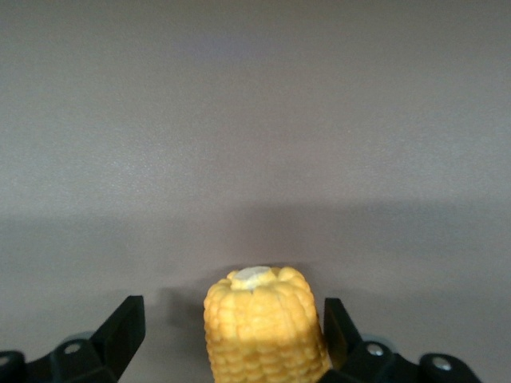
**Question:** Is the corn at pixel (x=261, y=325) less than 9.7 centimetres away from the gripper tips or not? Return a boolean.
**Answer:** True

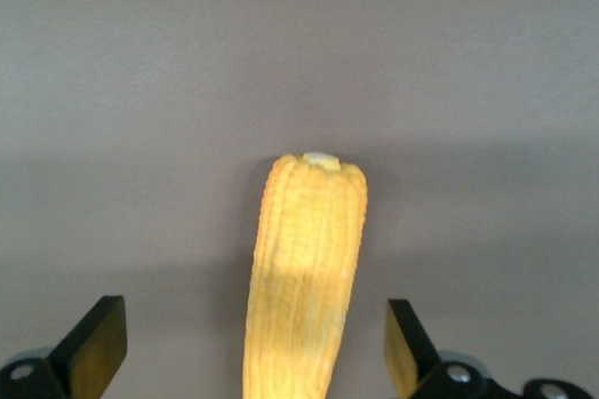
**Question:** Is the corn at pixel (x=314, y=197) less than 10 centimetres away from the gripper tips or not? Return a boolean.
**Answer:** True

